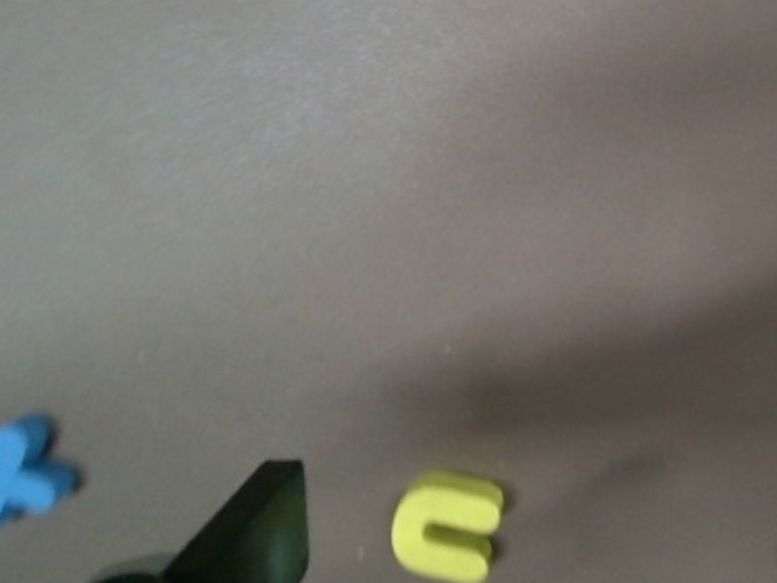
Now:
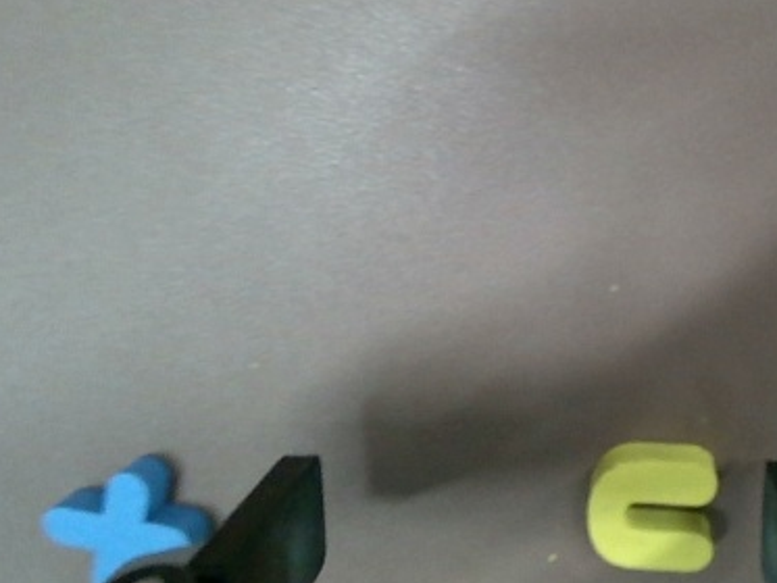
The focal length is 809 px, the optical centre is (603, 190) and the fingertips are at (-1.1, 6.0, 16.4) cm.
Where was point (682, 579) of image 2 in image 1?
out of view
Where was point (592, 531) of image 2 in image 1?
[395, 540]
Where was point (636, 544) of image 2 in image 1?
[428, 556]
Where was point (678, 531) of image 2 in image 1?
[463, 551]
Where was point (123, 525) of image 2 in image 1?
[0, 472]
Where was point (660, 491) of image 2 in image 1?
[453, 515]
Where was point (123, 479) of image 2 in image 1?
[7, 432]
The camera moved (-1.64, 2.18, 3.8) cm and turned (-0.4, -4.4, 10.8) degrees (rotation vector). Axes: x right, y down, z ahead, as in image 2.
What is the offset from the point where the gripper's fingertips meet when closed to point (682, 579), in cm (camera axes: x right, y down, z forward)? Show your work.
In image 1: out of view, so can't triangulate
Estimated depth ≈ 16.4 cm
Right of the camera = (x − centre x) × depth / focal length = (682 − 603) × 16.4 / 809 = 1.6 cm
Down from the camera = (y − centre y) × depth / focal length = (579 − 190) × 16.4 / 809 = 7.9 cm
From the fingertips = (right, down, depth) − fingertips = (1.6, 7.9, 16.4) − (-1.1, 6.0, 16.4) = (2.7, 1.9, 0.0) cm
Is that point where the fingertips would close? no
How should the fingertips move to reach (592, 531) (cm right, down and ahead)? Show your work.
In image 1: (395, 540)
Lens distortion: small
With the camera's turn undone = (395, 540) rotated by (0.4, 4.4, -10.8) degrees = (527, 555)
Disparity in x = 527 − 592 = -65 px
Pixels from centre = 527 − 603 = -76 px
Depth = (focal length × move right − pixels from centre × move ahead) / disparity = (809 × (-1.64) − (-76) × 3.8) / (-65) = (-1326.76 − (-288.8)) / (-65) = -1037.96 / (-65) = 16.0 cm
Right of the camera = (x − centre x) × depth / focal length = (592 − 603) × 16.0 / 809 = -0.2 cm
Down from the camera = (y − centre y) × depth / focal length = (531 − 190) × 16.0 / 809 = 6.7 cm
From the fingertips = (right, down, depth) − fingertips = (-0.2, 6.7, 16.0) − (-1.1, 6.0, 16.4) = (0.9, 0.7, -0.4) cm
Is that point where the fingertips would close? yes
